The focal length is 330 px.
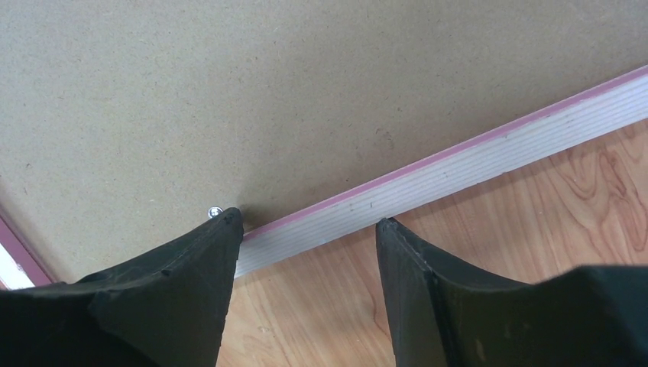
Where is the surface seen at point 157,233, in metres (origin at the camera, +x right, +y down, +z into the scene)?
(-0.086, 0.027, 0.172)

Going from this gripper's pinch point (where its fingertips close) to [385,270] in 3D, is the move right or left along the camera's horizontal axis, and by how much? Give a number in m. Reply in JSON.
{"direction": "right", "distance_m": 0.031}

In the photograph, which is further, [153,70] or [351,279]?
[351,279]

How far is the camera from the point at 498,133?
0.140 meters

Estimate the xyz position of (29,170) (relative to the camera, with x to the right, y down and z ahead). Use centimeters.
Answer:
(-15.2, -0.6, 16.9)

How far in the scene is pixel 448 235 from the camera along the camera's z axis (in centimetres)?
16.1

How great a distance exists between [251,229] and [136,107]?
0.263 feet

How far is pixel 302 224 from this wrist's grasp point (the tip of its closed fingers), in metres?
0.012

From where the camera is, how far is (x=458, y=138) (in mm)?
146

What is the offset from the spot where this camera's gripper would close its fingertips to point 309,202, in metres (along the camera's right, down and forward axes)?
(0.001, -0.007, 0.012)

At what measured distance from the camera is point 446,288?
0.219 feet

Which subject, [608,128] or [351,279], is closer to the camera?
[608,128]

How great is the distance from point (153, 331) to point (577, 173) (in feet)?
0.570

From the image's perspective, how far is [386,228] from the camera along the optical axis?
0.422 feet

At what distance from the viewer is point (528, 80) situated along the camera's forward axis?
13.6 centimetres

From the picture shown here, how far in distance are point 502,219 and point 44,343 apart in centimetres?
16.7

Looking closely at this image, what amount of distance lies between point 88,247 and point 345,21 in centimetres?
17.8

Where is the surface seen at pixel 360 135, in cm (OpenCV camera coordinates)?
(1.8, -2.1, 14.9)

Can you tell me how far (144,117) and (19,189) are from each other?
8.6cm

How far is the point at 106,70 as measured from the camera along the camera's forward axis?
0.494ft

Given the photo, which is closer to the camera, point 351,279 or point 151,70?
point 151,70

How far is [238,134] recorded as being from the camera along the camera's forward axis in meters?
0.154

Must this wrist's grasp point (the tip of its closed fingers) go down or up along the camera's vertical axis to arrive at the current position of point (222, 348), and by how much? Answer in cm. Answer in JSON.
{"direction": "down", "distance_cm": 8.1}

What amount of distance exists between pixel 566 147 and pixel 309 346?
0.163m

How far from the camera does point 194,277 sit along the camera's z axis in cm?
9.5
